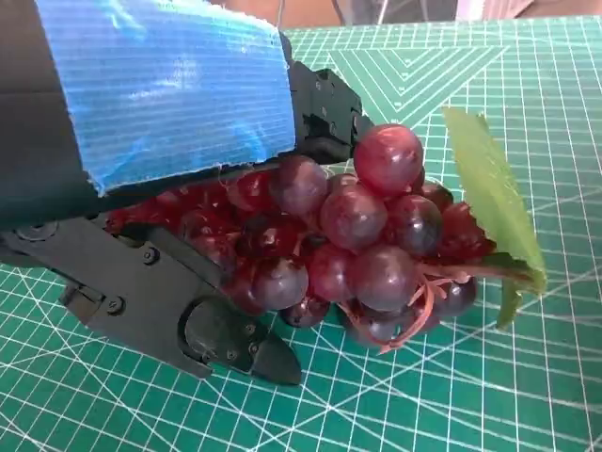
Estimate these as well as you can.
1. Measure the width of one of the grapes from the image.
roughly 1.9cm
2. Distance of the grapes from the lens?
roughly 10.4cm
